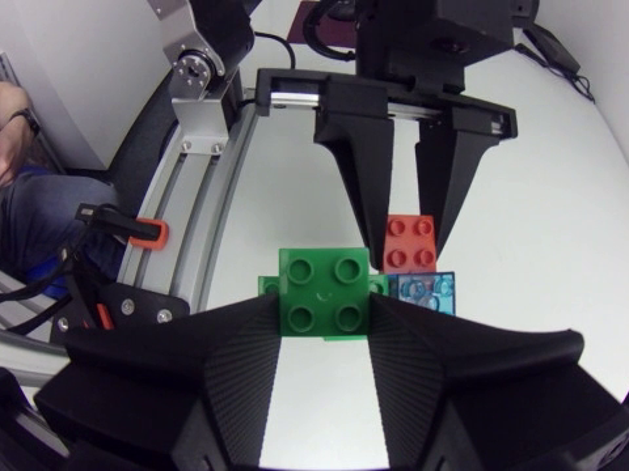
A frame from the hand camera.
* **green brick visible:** Yes.
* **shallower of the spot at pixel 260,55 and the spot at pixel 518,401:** The spot at pixel 518,401.
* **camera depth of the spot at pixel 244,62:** 443 millimetres.
